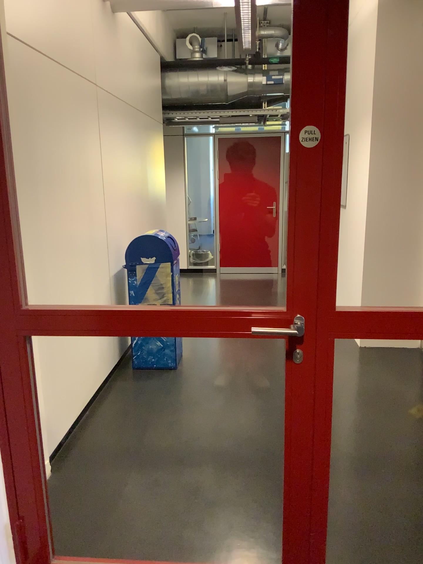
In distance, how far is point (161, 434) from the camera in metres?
2.82

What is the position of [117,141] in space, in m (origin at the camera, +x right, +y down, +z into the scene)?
(-0.78, -1.13, 3.81)

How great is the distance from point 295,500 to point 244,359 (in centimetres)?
231

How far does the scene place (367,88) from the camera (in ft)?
13.3

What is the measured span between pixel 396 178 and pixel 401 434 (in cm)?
209

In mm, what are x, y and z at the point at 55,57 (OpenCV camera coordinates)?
(-866, -1228, 2580)

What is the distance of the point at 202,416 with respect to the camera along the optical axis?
3.03 m

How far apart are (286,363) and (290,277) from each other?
283 mm

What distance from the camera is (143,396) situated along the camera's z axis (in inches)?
131

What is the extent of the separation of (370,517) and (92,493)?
130cm

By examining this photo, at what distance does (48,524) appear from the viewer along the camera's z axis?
5.95ft

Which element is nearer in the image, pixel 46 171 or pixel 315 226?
pixel 315 226

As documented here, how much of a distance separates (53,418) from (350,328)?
5.81ft

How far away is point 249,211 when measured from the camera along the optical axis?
10.6ft

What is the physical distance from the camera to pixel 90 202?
10.3ft

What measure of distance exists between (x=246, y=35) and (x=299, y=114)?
2787 millimetres

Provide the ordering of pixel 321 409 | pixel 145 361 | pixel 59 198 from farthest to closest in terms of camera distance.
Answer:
1. pixel 145 361
2. pixel 59 198
3. pixel 321 409

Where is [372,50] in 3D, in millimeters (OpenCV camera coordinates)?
(1338, -1922, 3920)

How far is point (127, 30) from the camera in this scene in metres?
4.14

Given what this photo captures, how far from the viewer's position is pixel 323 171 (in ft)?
4.48

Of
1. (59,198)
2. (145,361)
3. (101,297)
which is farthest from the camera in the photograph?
(145,361)

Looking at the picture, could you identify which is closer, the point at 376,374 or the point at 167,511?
the point at 167,511

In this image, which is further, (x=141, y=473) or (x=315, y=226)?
(x=141, y=473)
